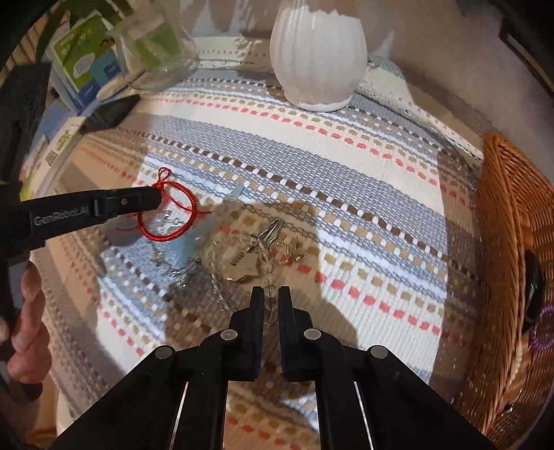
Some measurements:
(1) Which of these two is further from the camera: the spot at [118, 200], the spot at [146, 91]?
Solution: spot at [146, 91]
(2) Can you tell how far the spot at [107, 250] is from the camera in cm? Number only.
Solution: 16.2
(3) Ranking the spot at [342, 321] and the spot at [429, 160] by distance from the camera, which comes out farther?
Solution: spot at [429, 160]
(4) Can you tell how far the spot at [131, 170] is from the camera in cm? Number only.
Solution: 19.2
(5) How far away does the spot at [238, 222] sit from the point where this was shot in cm? Number only.
Solution: 15.6
(6) What distance separates the spot at [118, 200] from the spot at [107, 250] in cm? Number only.
Solution: 7.9
